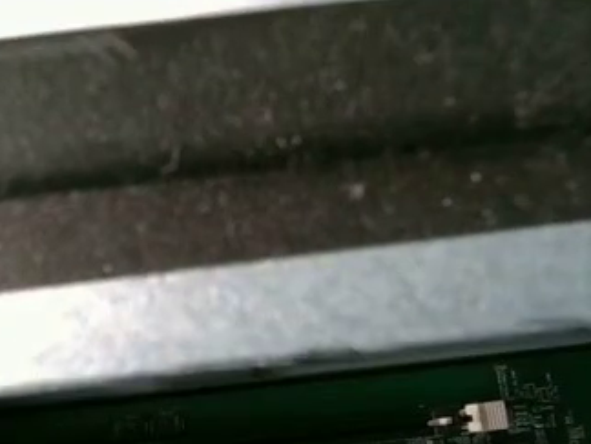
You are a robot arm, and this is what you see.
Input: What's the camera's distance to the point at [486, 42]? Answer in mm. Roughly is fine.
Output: around 39 millimeters
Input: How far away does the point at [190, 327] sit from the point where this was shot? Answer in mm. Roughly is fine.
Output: around 35 millimeters
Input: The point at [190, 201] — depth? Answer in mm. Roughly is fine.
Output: around 37 millimeters
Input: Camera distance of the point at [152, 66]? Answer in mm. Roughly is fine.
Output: around 37 millimeters
